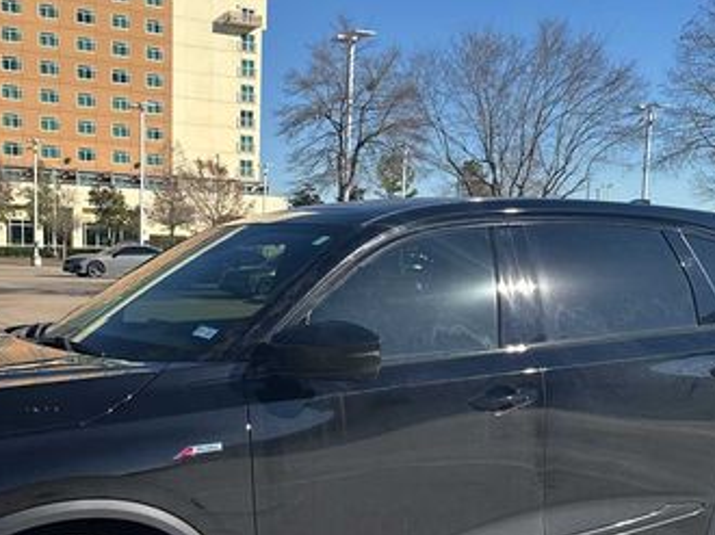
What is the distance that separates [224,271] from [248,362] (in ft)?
2.39

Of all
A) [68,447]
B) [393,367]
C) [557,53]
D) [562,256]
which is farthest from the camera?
[557,53]

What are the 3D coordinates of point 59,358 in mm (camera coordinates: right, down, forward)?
(-989, 301, 3220)

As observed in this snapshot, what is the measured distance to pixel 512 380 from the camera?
3474mm

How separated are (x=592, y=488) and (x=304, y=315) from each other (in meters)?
1.30

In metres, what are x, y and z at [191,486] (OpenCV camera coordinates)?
(-0.47, 0.62, 2.77)

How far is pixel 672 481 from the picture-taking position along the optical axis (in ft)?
12.7

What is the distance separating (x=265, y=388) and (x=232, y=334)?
0.24 metres

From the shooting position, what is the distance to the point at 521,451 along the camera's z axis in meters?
3.46

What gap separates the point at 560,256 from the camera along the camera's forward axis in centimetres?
386

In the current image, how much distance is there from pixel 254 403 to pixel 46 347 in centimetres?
99

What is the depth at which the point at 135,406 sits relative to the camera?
109 inches

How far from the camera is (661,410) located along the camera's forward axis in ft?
12.6

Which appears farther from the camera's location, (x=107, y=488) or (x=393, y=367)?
(x=393, y=367)

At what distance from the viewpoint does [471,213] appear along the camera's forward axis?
3.72 metres

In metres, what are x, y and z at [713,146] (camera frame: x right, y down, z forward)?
(9.22, -3.10, 27.00)

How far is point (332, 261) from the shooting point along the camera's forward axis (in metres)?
3.35

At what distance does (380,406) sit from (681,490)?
1461 millimetres

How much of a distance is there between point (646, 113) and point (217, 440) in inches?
1167

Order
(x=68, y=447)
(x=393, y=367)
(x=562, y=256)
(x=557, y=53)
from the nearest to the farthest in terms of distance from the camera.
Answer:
(x=68, y=447)
(x=393, y=367)
(x=562, y=256)
(x=557, y=53)

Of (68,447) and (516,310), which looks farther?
(516,310)

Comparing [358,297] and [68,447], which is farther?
[358,297]

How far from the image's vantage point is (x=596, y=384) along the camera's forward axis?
12.0 feet
